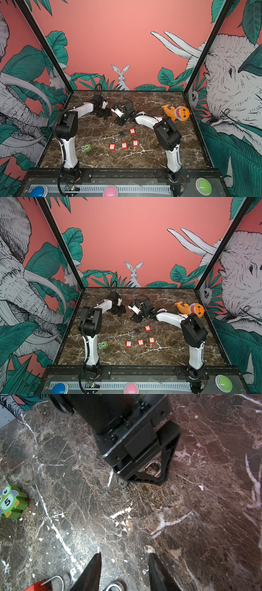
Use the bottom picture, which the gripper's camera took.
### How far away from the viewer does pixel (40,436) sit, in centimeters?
That's 28.3 centimeters.

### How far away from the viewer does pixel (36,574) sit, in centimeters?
That's 17.7 centimeters.

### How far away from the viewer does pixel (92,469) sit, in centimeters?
That's 22.6 centimeters.

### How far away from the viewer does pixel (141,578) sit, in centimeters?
That's 15.7 centimeters.

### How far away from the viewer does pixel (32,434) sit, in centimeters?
That's 29.0 centimeters.

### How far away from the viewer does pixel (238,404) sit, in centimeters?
That's 22.0 centimeters.

